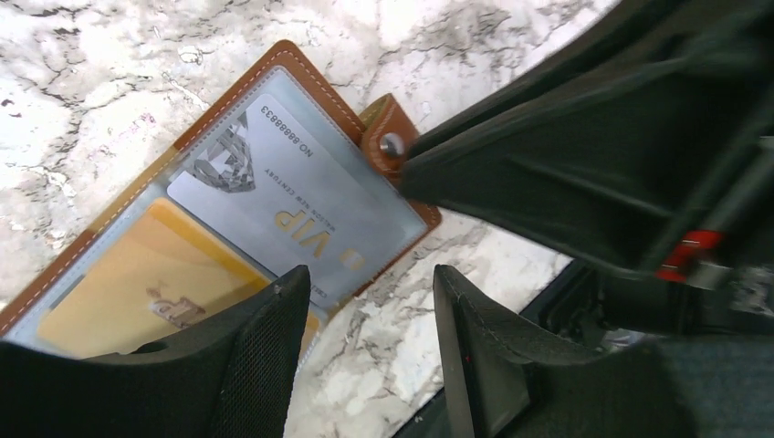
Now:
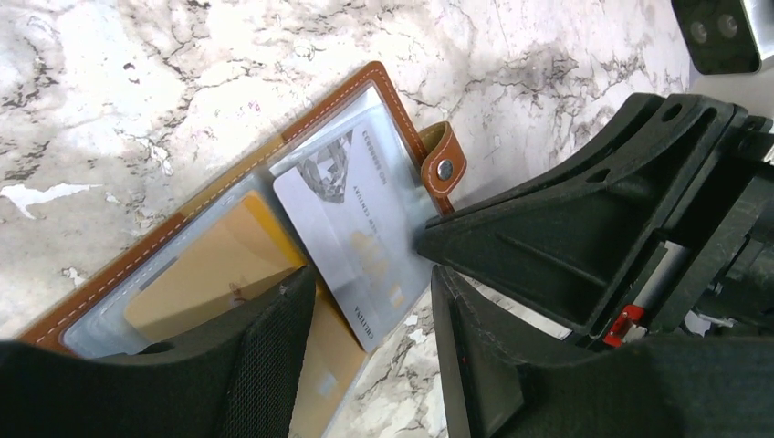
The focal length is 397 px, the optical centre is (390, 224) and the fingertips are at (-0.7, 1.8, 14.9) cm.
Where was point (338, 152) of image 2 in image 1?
[232, 142]
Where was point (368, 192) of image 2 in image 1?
[287, 170]
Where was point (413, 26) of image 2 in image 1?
[307, 11]
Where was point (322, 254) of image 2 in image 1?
[245, 240]
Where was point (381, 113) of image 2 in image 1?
[295, 94]
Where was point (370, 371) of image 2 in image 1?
[324, 348]
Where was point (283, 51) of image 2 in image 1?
[168, 61]
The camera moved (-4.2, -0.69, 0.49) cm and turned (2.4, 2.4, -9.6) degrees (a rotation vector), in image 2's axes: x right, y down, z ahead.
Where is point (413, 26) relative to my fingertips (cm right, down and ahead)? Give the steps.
Same point in image 1: (307, 11)
Lens distortion: small
Without the rotation = (307, 11) rotated by (-2.4, -2.4, 9.6) degrees = (327, 18)
Shift in x = 327 - 413 = -86 px
Pixels from centre = 327 - 390 = -63 px
Depth = (focal length * move right - pixels from centre * move ahead) / shift = (397 * (-4.2) - (-63) * 0.49) / (-86) = (-1667.4 - (-30.87)) / (-86) = -1636.53 / (-86) = 19.0 cm
Right of the camera = (x - centre x) * depth / focal length = (413 - 390) * 19.0 / 397 = 1.1 cm
Down from the camera = (y - centre y) * depth / focal length = (26 - 224) * 19.0 / 397 = -9.5 cm
Offset = (right, down, depth) - fingertips = (1.1, -9.5, 19.0) - (-0.7, 1.8, 14.9) = (1.8, -11.3, 4.1) cm
Between the fingers? no
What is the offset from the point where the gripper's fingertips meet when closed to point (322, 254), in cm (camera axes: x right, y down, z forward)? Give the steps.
Same point in image 1: (245, 240)
Lens distortion: small
Without the rotation = (245, 240) rotated by (-2.4, -2.4, 9.6) degrees = (224, 231)
Shift in x = 224 - 322 = -98 px
Pixels from centre = 224 - 390 = -166 px
Depth = (focal length * move right - pixels from centre * move ahead) / shift = (397 * (-4.2) - (-166) * 0.49) / (-98) = (-1667.4 - (-81.34)) / (-98) = -1586.06 / (-98) = 16.2 cm
Right of the camera = (x - centre x) * depth / focal length = (322 - 390) * 16.2 / 397 = -2.8 cm
Down from the camera = (y - centre y) * depth / focal length = (254 - 224) * 16.2 / 397 = 1.2 cm
Offset = (right, down, depth) - fingertips = (-2.8, 1.2, 16.2) - (-0.7, 1.8, 14.9) = (-2.1, -0.6, 1.3) cm
Between the fingers? maybe
